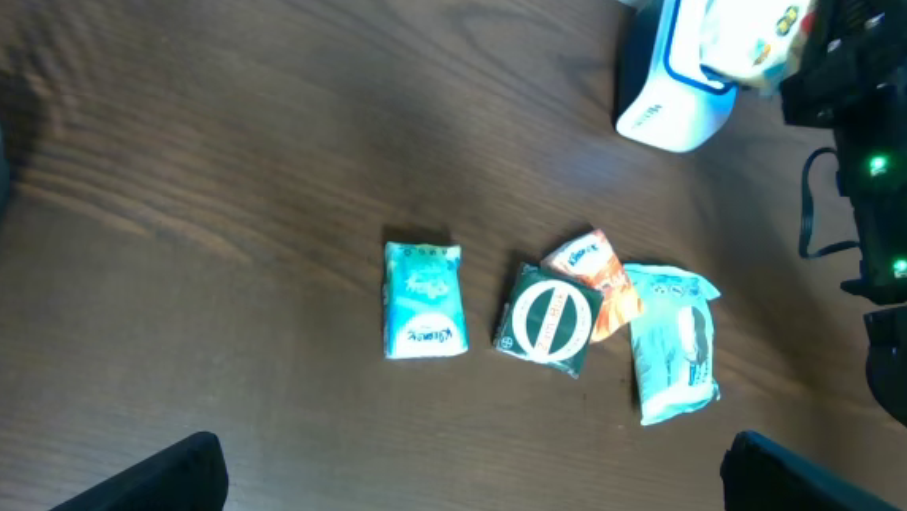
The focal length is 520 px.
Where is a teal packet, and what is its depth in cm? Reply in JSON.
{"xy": [425, 319], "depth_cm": 33.0}
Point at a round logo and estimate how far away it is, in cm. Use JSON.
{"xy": [538, 348], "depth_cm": 35.7}
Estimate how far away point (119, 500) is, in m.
0.069
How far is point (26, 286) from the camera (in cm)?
28.7
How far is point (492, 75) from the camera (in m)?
0.431
